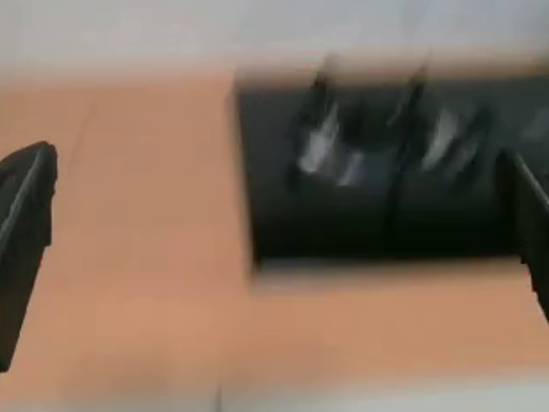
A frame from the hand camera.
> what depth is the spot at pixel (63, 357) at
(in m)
0.437
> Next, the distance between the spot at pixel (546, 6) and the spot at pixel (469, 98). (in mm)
325
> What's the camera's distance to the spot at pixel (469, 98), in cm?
78.8
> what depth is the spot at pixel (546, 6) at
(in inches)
38.4
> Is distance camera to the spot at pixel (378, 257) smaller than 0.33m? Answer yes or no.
No.
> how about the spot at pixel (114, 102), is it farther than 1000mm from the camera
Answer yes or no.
No.
